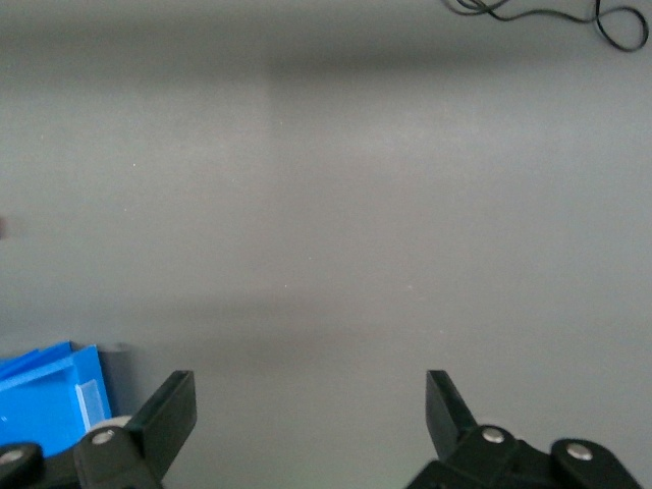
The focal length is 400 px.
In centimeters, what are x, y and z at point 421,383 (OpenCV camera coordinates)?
(14.8, 21.9, 62.7)

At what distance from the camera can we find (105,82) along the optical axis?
0.580 metres

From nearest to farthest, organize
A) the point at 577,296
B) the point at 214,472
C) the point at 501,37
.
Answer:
the point at 501,37 → the point at 577,296 → the point at 214,472

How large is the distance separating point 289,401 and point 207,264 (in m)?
0.259

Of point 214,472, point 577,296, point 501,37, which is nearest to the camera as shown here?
point 501,37

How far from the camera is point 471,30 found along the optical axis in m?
0.549

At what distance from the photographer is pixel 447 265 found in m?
0.600

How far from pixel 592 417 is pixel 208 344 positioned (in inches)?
24.63

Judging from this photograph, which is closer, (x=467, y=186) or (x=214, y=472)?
(x=467, y=186)

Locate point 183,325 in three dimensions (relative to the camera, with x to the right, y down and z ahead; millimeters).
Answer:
(-231, 127, 628)

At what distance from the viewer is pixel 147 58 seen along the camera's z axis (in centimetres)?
57.3

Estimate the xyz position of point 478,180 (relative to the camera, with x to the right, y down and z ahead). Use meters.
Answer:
(0.220, -0.096, 0.579)

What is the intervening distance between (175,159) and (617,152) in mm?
648

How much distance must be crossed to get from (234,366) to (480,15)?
637 mm

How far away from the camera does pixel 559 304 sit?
0.601 meters

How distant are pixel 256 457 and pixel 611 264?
0.640m

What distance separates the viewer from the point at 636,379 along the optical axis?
61.2 centimetres

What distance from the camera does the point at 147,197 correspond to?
60.4cm

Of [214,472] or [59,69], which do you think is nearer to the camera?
[59,69]

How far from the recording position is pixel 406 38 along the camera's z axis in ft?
1.822

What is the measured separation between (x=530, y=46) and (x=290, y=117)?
35.2 cm

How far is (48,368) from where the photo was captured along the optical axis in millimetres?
550

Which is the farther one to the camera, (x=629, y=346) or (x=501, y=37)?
(x=629, y=346)
